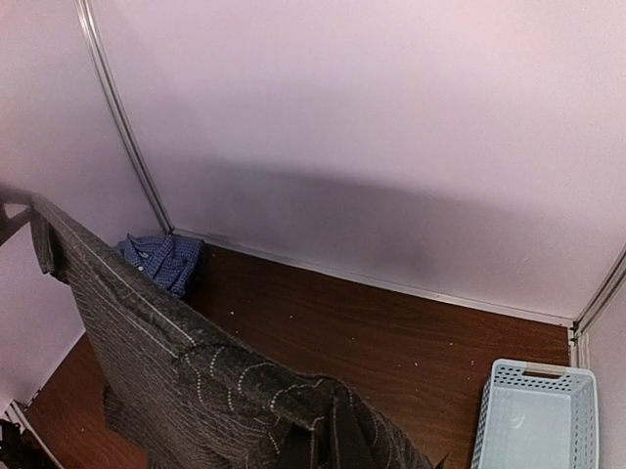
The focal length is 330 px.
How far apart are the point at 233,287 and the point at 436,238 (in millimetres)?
482

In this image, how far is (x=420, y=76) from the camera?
44.8 centimetres

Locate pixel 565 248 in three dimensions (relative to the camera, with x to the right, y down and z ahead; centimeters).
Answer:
(46.9, 3.0, 50.5)

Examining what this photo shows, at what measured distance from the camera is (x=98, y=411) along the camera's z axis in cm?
53.8

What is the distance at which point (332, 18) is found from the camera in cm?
43.9

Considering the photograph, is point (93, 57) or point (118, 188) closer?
point (93, 57)

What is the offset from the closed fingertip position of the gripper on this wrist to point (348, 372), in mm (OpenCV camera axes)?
(57, 211, 496)

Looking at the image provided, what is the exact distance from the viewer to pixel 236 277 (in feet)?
2.654

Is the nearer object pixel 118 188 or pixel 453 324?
pixel 453 324

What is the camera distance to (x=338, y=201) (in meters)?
0.672

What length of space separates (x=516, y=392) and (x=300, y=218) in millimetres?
584

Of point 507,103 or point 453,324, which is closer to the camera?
point 507,103

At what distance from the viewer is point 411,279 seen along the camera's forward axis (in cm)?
72.3

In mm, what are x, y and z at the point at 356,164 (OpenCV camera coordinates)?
(71, -125, 599)

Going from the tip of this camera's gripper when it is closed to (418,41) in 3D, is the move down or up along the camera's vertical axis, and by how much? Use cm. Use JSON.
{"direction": "up", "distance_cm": 33.3}

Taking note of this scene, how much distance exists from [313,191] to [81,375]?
71.1 centimetres

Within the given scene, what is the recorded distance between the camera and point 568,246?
1.638 ft

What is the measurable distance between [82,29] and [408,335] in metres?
1.054

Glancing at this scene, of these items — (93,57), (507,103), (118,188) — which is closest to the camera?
(507,103)

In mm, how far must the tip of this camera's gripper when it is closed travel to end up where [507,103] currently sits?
492

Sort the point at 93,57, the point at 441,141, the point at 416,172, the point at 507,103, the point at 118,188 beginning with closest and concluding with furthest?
1. the point at 507,103
2. the point at 441,141
3. the point at 416,172
4. the point at 93,57
5. the point at 118,188

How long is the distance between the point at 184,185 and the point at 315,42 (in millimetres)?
549

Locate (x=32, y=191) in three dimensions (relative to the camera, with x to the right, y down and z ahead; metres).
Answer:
(-0.669, -0.098, 0.573)

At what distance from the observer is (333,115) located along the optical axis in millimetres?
553

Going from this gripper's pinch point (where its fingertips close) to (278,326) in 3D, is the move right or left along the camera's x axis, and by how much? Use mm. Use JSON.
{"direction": "left", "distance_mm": 86}

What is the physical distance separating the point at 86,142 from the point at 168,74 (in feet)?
0.984

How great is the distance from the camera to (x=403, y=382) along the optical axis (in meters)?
0.558
